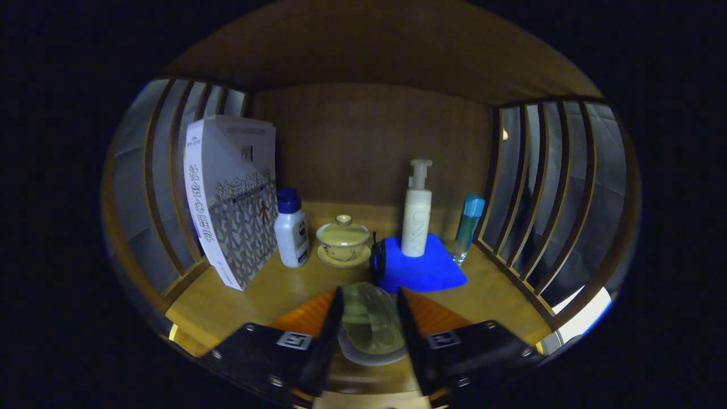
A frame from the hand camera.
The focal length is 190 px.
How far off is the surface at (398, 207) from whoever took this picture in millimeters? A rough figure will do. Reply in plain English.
The camera is separated from the surface at (398, 207) by 362mm.
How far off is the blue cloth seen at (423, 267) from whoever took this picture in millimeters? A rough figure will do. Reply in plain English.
The camera is separated from the blue cloth seen at (423, 267) by 263mm.
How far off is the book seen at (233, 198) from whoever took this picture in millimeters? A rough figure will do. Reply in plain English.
The camera is separated from the book seen at (233, 198) by 184mm.
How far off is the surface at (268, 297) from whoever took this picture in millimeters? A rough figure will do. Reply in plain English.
The camera is separated from the surface at (268, 297) by 197mm.
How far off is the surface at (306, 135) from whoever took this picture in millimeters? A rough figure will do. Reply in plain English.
The camera is separated from the surface at (306, 135) by 307mm.
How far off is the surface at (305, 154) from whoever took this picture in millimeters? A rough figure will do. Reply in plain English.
The camera is separated from the surface at (305, 154) by 321mm.
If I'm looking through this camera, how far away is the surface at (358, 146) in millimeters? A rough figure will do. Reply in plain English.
The surface at (358, 146) appears at a camera distance of 319mm.
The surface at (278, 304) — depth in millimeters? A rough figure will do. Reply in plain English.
From the look of it, the surface at (278, 304) is 191mm from the camera.
